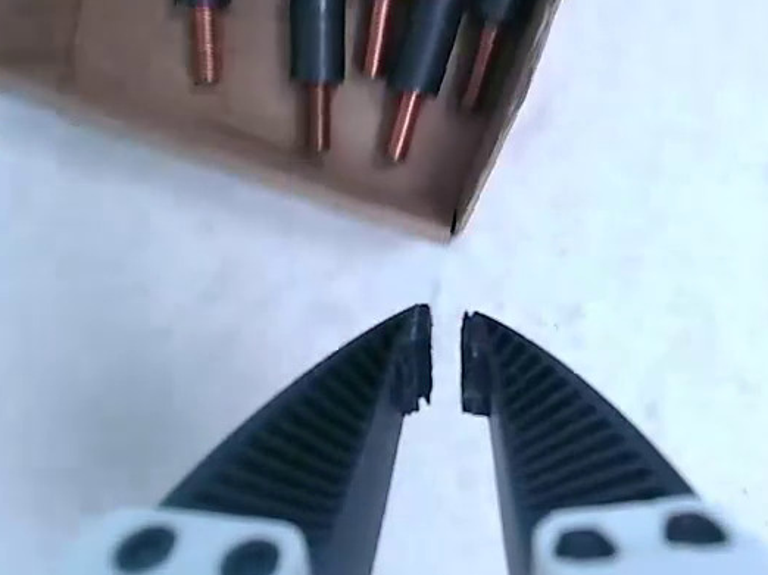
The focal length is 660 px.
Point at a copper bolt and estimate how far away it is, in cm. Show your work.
Location: (206, 40)
Edge pixels: (205, 6), (205, 84)
Size in the image = 84 - 6 = 78 px
Physical size: about 2.4 cm
Depth = focal length * physical size / size in the image = 660 * 2.4 / 78 = 20.3 cm
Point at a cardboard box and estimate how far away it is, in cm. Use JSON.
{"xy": [84, 30], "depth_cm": 22.3}
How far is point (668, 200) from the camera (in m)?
0.23
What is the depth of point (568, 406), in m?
0.10
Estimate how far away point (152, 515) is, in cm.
7.6
